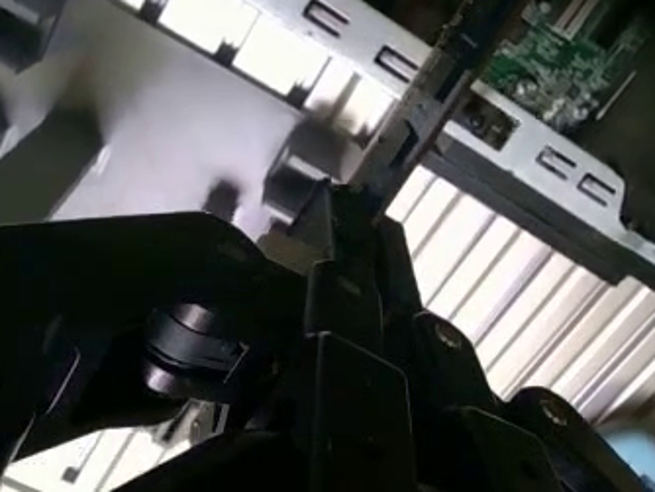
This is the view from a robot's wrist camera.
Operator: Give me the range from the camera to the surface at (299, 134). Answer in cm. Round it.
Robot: That's 37 centimetres.
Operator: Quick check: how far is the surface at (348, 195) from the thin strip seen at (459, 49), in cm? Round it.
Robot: roughly 4 centimetres
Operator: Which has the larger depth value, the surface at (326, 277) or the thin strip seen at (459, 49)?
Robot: The farther one is the thin strip seen at (459, 49).
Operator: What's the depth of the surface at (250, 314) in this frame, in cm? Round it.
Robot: Around 10 centimetres.
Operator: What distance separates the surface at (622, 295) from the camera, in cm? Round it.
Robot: The camera is 43 centimetres from the surface at (622, 295).
